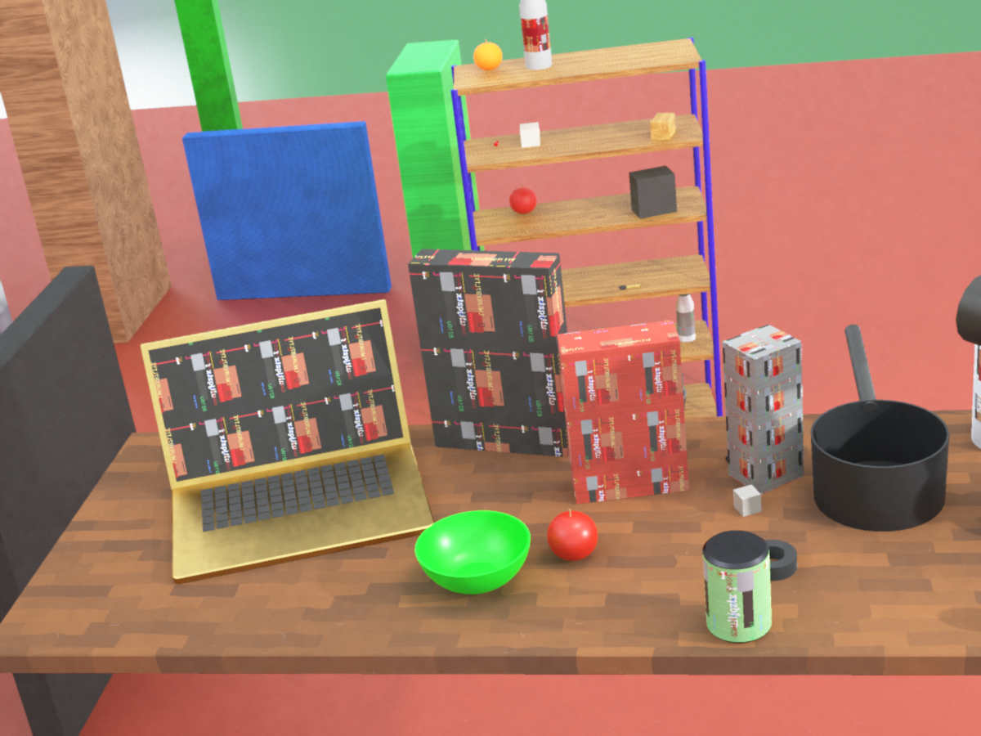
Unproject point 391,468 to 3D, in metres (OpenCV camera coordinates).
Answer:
(-0.139, 0.141, 2.113)

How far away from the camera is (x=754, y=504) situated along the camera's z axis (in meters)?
1.926

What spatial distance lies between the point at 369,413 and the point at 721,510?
0.531 meters

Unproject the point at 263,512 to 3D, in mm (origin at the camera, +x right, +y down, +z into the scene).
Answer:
(-310, 197, 2047)

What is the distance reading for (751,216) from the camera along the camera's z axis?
4.819 metres

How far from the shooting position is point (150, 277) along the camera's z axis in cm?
467.7

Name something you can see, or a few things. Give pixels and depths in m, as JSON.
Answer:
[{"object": "bowl", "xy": [473, 550], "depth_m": 1.909}]

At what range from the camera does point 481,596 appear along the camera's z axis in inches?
72.39

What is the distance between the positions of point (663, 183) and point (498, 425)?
1.449m

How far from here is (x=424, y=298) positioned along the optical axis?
2061mm

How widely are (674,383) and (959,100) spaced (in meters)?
4.078

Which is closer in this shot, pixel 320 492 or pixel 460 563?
pixel 460 563

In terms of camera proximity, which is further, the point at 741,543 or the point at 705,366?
the point at 705,366

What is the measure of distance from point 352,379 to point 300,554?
0.986ft

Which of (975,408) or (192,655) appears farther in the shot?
(975,408)

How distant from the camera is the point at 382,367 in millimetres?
2144

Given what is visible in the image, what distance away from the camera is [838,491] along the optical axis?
1868mm

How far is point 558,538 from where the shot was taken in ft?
6.088
